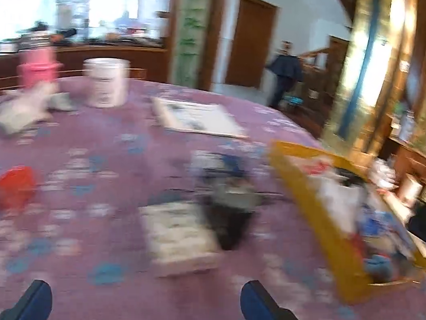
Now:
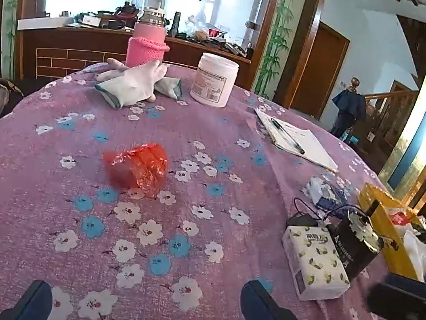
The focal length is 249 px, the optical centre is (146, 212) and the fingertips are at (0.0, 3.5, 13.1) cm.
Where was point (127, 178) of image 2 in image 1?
[2, 201]
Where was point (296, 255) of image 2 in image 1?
[146, 234]
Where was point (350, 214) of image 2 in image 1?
[212, 180]
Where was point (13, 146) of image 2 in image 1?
out of view
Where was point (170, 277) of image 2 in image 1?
[25, 273]
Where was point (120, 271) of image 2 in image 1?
out of view
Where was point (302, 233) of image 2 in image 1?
[154, 211]
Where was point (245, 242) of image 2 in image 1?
[102, 231]
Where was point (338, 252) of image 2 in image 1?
[210, 220]
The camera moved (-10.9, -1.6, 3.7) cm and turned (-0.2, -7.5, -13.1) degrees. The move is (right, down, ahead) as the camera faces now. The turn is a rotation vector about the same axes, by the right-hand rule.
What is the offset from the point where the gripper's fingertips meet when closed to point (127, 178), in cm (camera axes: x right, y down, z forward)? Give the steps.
Match in image 1: (2, 201)
Lens distortion: too large to triangulate
Estimated depth ≈ 22.7 cm
Right of the camera = (x - centre x) · depth / focal length = (127 - 146) · 22.7 / 249 = -1.7 cm
Down from the camera = (y - centre y) · depth / focal length = (178 - 212) · 22.7 / 249 = -3.1 cm
From the fingertips = (right, down, depth) - fingertips = (-1.7, -3.1, 22.7) - (0.0, 3.5, 13.1) = (-1.7, -6.6, 9.6) cm
Would the fingertips close on that exact spot? no
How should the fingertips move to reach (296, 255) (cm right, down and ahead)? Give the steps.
Match in image 1: (146, 234)
Lens distortion: too large to triangulate
Estimated depth ≈ 19.5 cm
Right of the camera ≈ 13.7 cm
Down from the camera ≈ 3.8 cm
From the fingertips = (right, down, depth) - fingertips = (13.7, 3.8, 19.5) - (0.0, 3.5, 13.1) = (13.7, 0.3, 6.4) cm
Would the fingertips close on that exact spot? no
